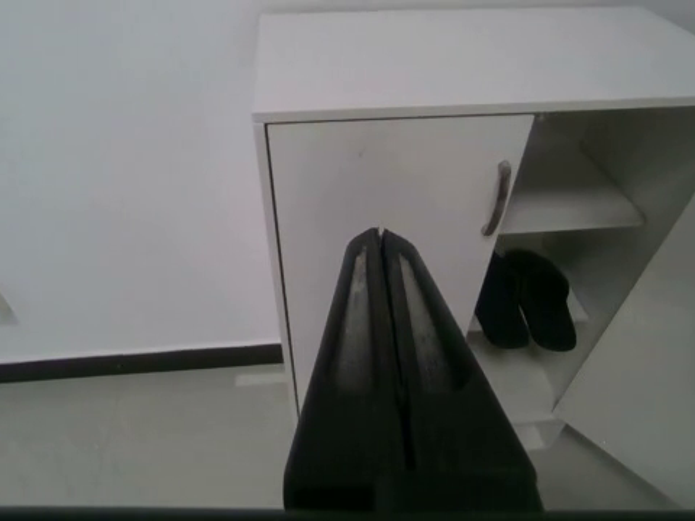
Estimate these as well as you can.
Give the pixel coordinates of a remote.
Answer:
I don't see a remote.
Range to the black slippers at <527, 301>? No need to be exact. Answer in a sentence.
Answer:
The black slippers at <527, 301> sit about 788 mm away.
